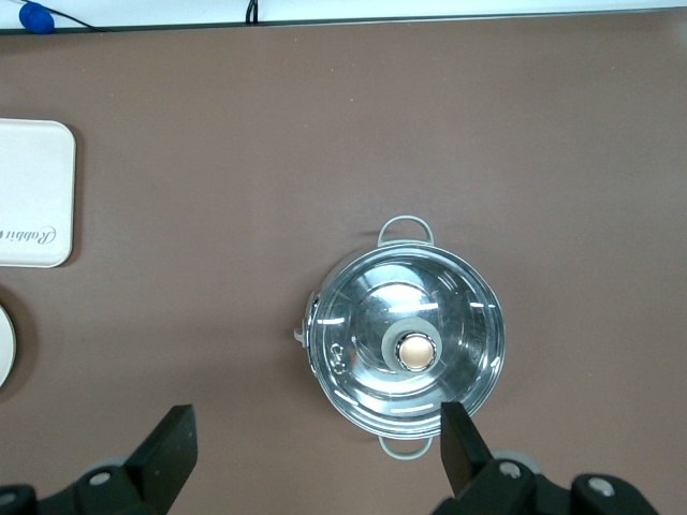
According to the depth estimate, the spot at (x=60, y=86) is 24.8 inches from the camera.
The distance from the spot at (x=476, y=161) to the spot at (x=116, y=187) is 22.0 inches.
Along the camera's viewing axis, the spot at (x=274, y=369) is 25.3 inches out.
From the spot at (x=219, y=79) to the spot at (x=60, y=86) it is 9.5 inches.
